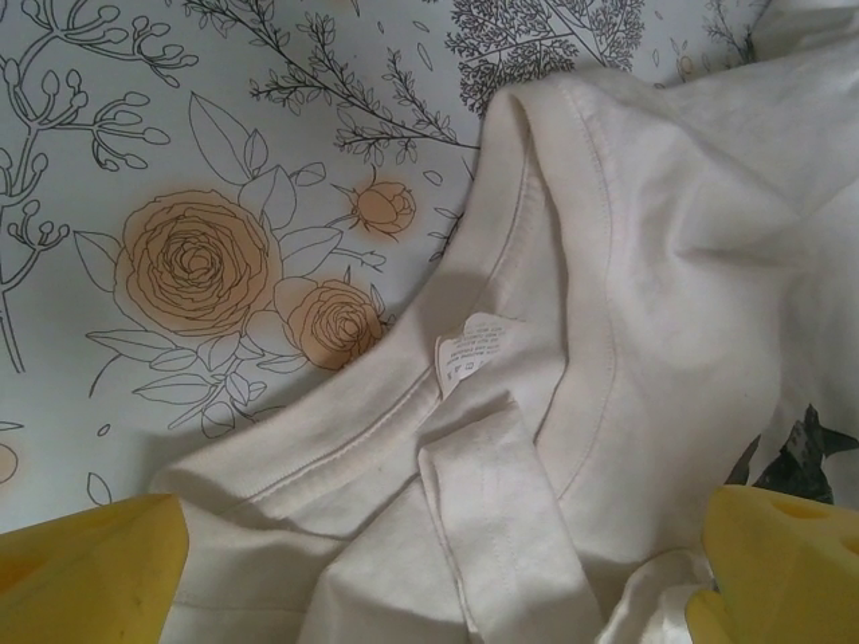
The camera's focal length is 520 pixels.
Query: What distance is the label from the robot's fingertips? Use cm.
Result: 8.5 cm
